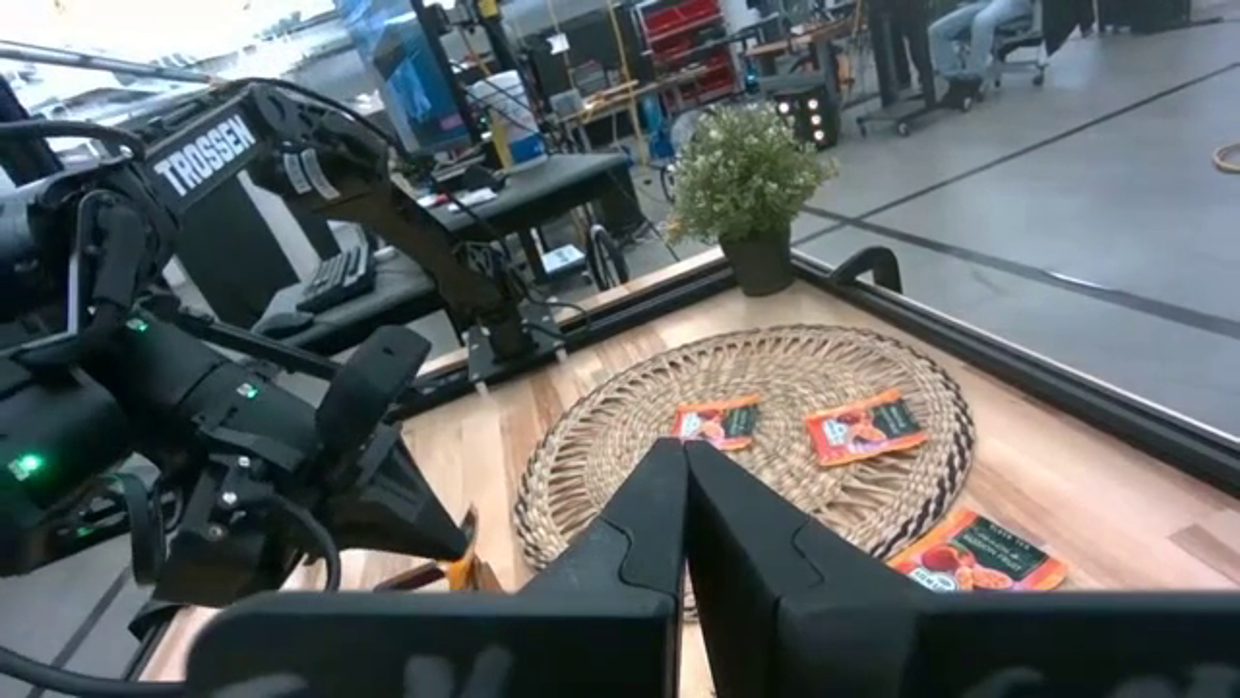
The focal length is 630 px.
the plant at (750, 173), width Approximately 0.146m.
